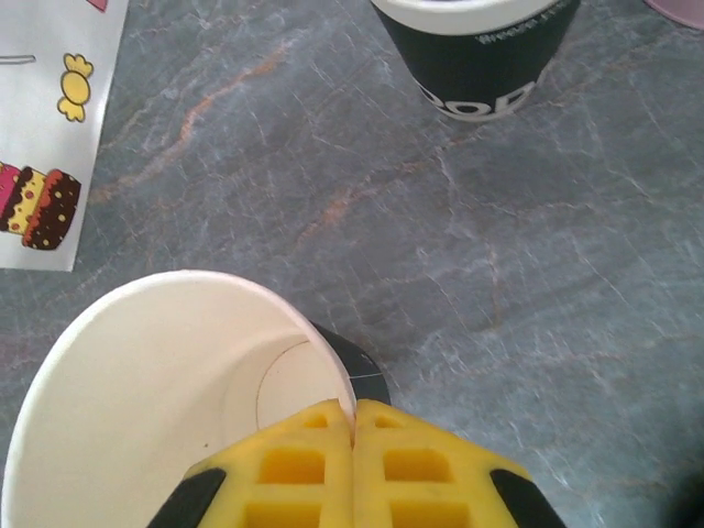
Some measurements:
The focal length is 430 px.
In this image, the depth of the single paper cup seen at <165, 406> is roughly 13 cm.
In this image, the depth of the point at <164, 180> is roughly 27 cm.
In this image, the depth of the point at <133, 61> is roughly 28 cm.
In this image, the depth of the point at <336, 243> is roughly 23 cm.
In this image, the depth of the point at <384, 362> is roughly 22 cm.
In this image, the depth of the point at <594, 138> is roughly 20 cm.
